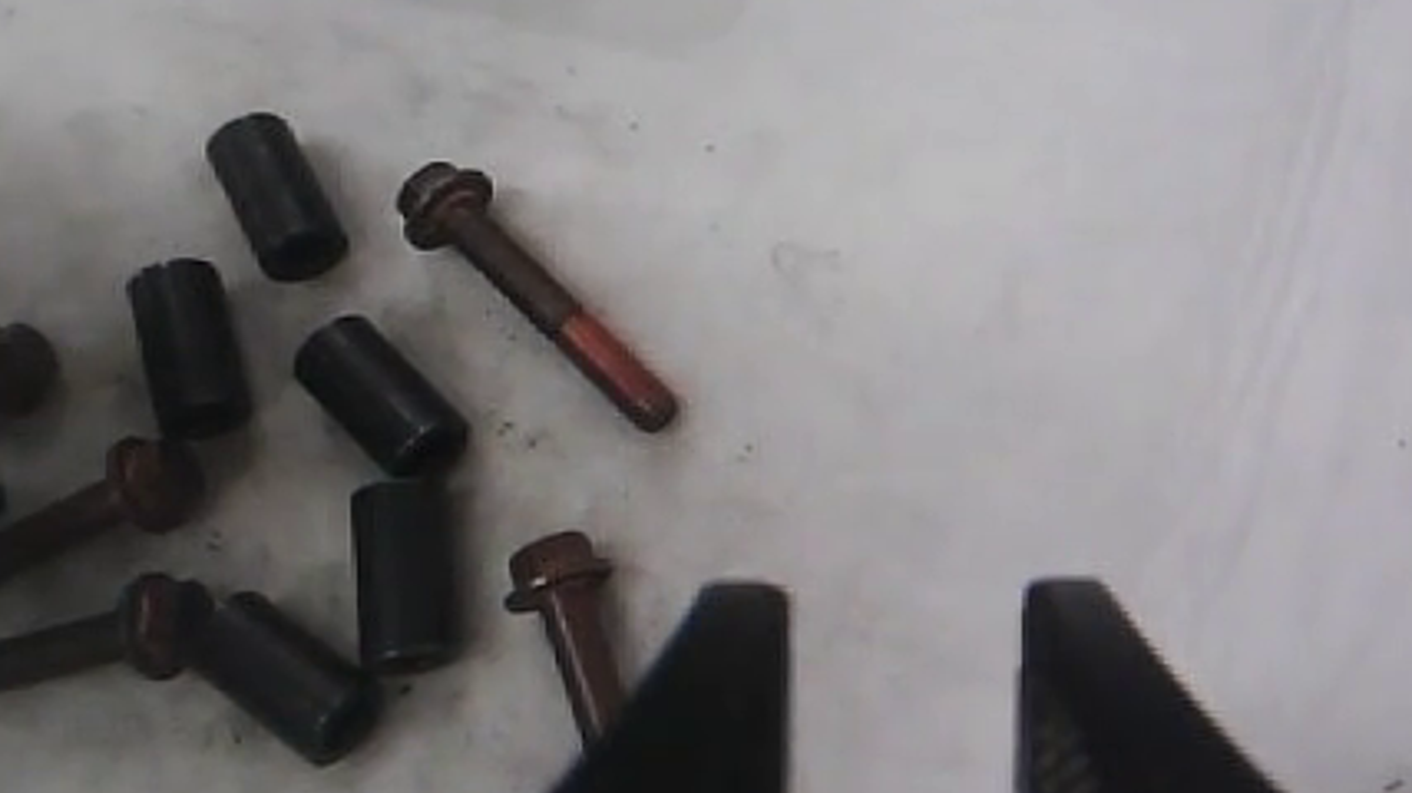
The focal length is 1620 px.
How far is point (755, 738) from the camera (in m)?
0.09
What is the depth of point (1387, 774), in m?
0.28
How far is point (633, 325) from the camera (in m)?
0.33
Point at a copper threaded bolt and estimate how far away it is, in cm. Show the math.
Location: (557, 576)
Endpoints: (553, 537), (572, 711)
Size in pixels = √((572 - 553)² + (711 - 537)²) = 175 px
Real size ≈ 3.2 cm
Distance = focal length · real size / size in pixels = 1620 · 3.2 / 175 = 29.6 cm
